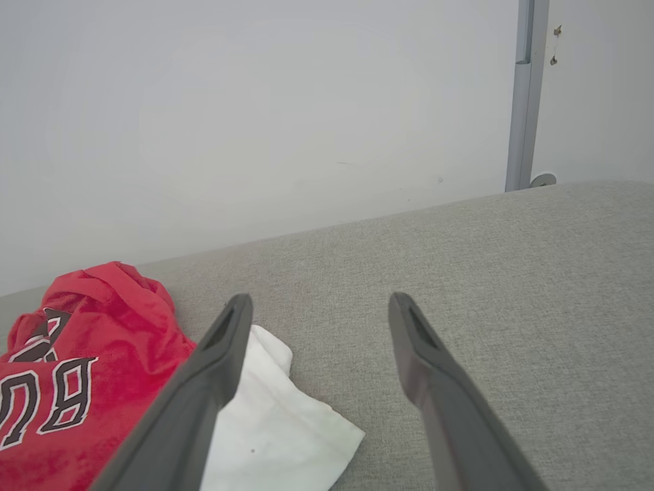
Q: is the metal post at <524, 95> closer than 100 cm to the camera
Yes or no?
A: Yes.
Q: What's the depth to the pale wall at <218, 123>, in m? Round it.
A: About 0.49 m.
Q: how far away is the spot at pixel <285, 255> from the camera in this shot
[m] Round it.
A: About 0.38 m.
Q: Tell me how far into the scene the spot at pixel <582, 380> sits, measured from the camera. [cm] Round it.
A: About 21 cm.
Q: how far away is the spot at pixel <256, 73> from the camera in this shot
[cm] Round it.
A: About 46 cm.
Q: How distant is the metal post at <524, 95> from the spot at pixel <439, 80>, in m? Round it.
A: About 0.17 m.
